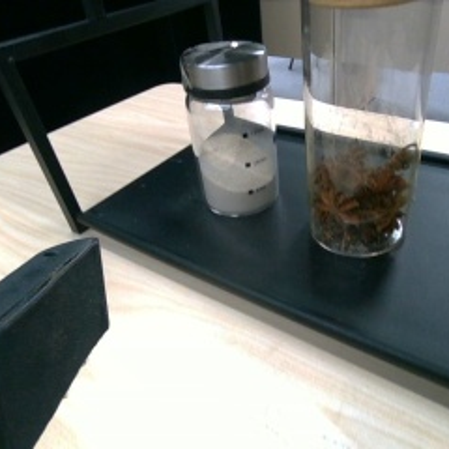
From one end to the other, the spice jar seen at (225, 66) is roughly 11.6cm.
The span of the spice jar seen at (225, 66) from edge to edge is 5.3cm.
